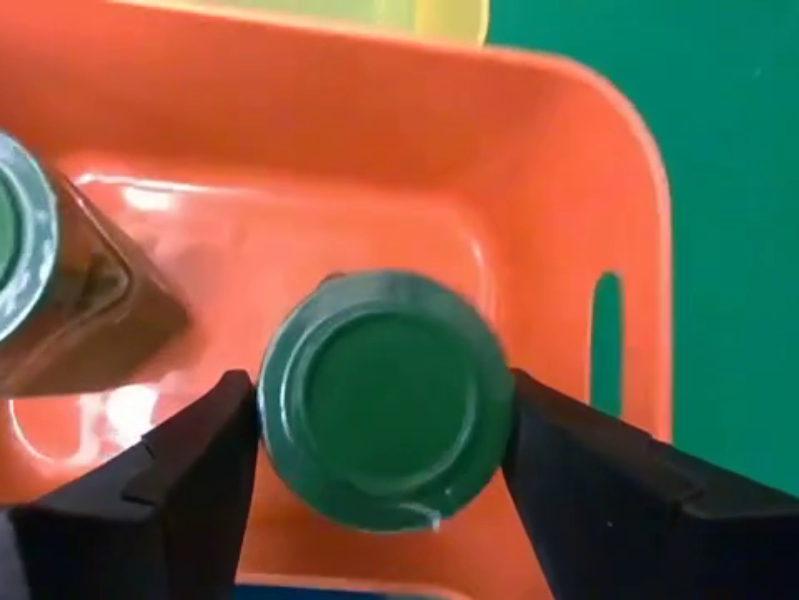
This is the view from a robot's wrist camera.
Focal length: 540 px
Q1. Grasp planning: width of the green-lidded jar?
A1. 1.7 in

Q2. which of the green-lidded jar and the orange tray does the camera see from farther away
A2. The orange tray, it's more distant.

